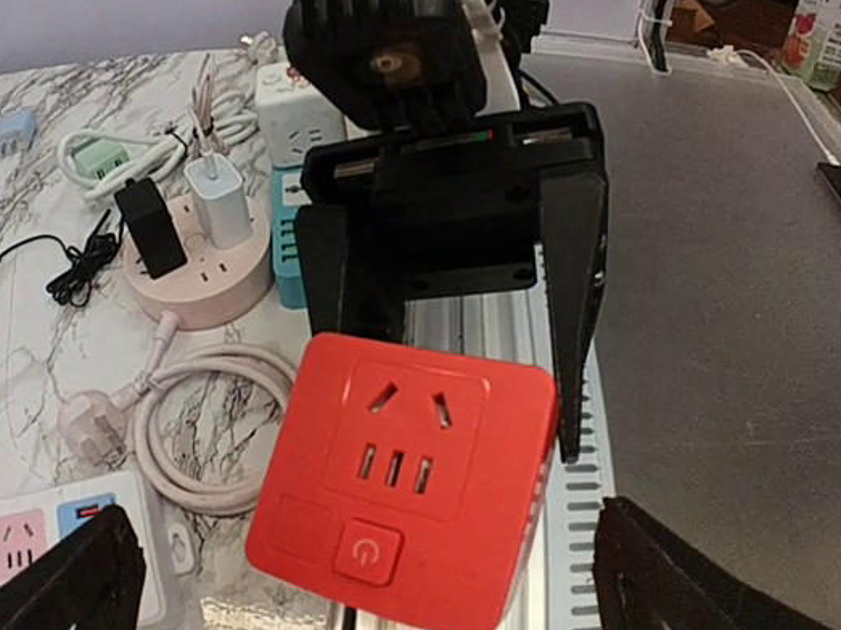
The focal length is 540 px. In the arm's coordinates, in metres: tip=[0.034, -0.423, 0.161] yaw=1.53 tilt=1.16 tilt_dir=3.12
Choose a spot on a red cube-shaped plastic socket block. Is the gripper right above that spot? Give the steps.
Red cube-shaped plastic socket block: pixel (402, 495)
Where the gripper would land: (366, 547)
Offset right in the picture ≈ 0.008 m
Offset up in the picture ≈ 0.010 m
Picture right, in the arm's axes = (cos(yaw), sin(yaw)) = (cos(1.53), sin(1.53)) = (0.041, 0.999)
Picture up, in the arm's axes = (-sin(yaw), cos(yaw)) = (-0.999, 0.041)
Move = offset right × picture right + offset up × picture up = 0.008 × (0.041, 0.999) + 0.010 × (-0.999, 0.041) = (-0.010, 0.008) m
New position = tip + move = (0.034, -0.423) + (-0.010, 0.008) = (0.024, -0.415) m
Length of the move = √((-0.010)² + 0.008²) = 0.013 m
Lined up (within 0.02 m)? 0.013 < 0.02, so yes
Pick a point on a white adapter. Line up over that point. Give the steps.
White adapter: pixel (298, 119)
Where the gripper would land: (366, 547)
Offset right in the picture ≈ -0.045 m
Offset up in the picture ≈ 0.279 m
Picture right, in the arm's axes = (cos(yaw), sin(yaw)) = (cos(1.53), sin(1.53)) = (0.041, 0.999)
Picture up, in the arm's axes = (-sin(yaw), cos(yaw)) = (-0.999, 0.041)
Move = offset right × picture right + offset up × picture up = -0.045 × (0.041, 0.999) + 0.279 × (-0.999, 0.041) = (-0.281, -0.034) m
New position = tip + move = (0.034, -0.423) + (-0.281, -0.034) = (-0.247, -0.457) m
Length of the move = √((-0.281)² + (-0.034)²) = 0.283 m
Lined up before moving (within 0.02 m)? 0.283 ≥ 0.02, so no
